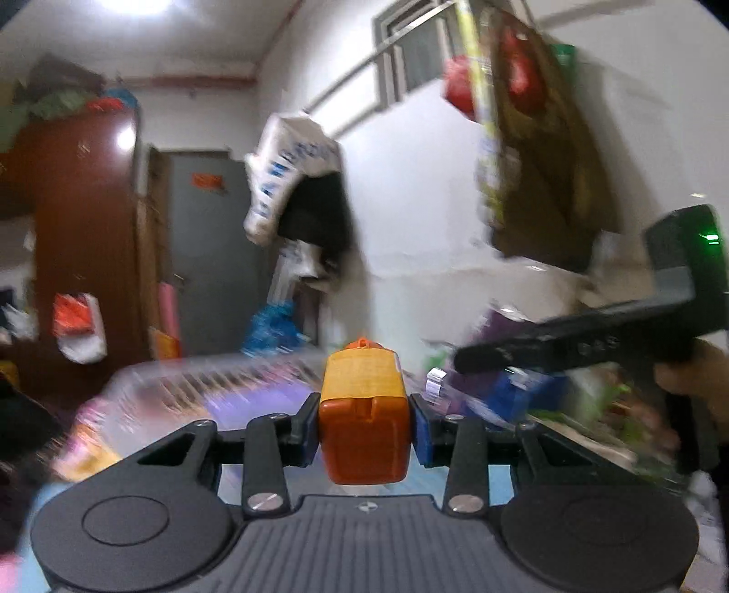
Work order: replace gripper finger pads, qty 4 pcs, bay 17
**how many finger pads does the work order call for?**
The work order calls for 4 pcs.

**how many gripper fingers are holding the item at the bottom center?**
Two

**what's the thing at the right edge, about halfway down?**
A black robot gripper or tool, held by a hand

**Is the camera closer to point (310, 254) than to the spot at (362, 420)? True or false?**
false

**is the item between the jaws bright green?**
No, the item between the jaws is orange.

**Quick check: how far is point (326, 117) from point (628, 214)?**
1515 mm

